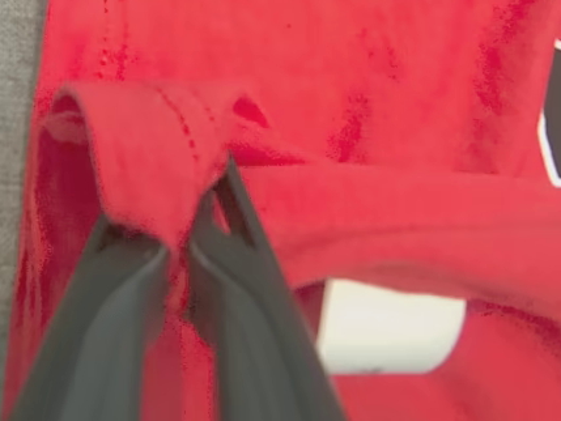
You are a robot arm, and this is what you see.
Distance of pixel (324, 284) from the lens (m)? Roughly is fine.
0.11
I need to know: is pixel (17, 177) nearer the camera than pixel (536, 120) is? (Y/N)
Y
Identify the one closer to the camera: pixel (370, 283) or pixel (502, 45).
pixel (370, 283)
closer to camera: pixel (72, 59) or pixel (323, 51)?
pixel (72, 59)
